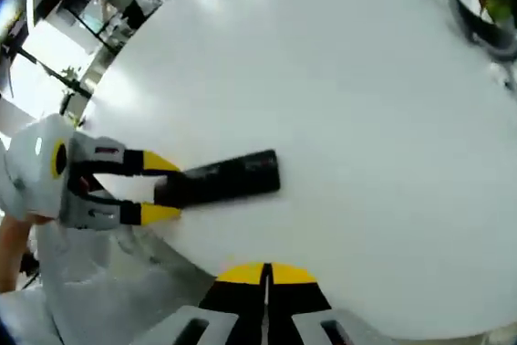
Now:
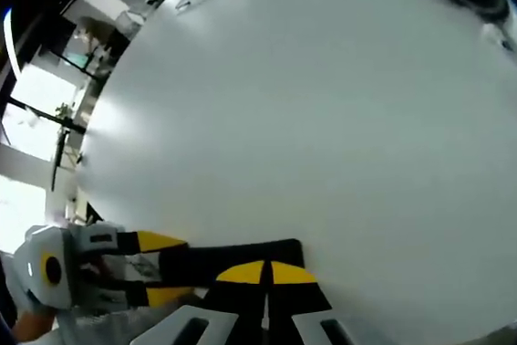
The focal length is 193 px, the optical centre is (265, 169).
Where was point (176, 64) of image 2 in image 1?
[194, 46]
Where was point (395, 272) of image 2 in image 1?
[373, 267]
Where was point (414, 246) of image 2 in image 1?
[392, 246]
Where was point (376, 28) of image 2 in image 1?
[388, 49]
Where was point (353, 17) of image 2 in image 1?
[369, 35]
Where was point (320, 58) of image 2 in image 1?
[333, 67]
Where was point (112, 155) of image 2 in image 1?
[114, 124]
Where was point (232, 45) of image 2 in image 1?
[252, 38]
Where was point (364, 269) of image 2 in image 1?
[345, 260]
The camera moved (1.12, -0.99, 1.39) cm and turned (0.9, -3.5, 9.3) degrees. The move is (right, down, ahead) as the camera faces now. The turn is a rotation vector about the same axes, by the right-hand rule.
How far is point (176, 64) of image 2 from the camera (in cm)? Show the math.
Same point in image 1: (194, 46)
Lens distortion: too large to triangulate
Depth by eye ≈ 27.2 cm
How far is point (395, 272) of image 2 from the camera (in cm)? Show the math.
Same point in image 1: (373, 267)
Lens distortion: too large to triangulate
Depth by eye ≈ 9.9 cm
